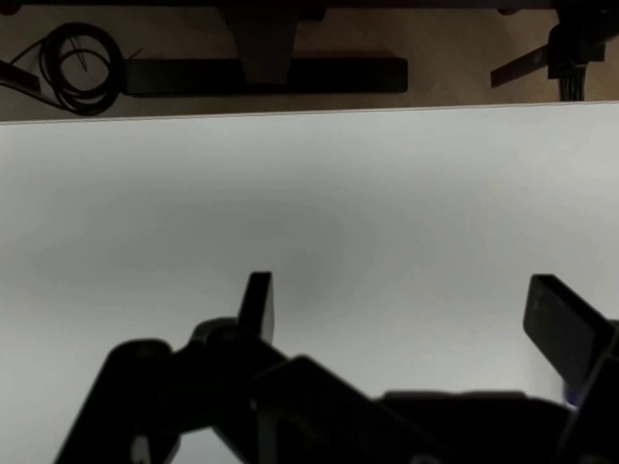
how far away is the white table located at x=311, y=193 from pixel x=407, y=55
Options: 0.86 m | 1.46 m
0.86 m
i need the depth for the white table located at x=311, y=193
Options: 0.34 m | 0.17 m
0.34 m
i need the depth for pixel x=443, y=368
Options: 0.37 m | 0.55 m | 0.25 m | 0.17 m
0.37 m
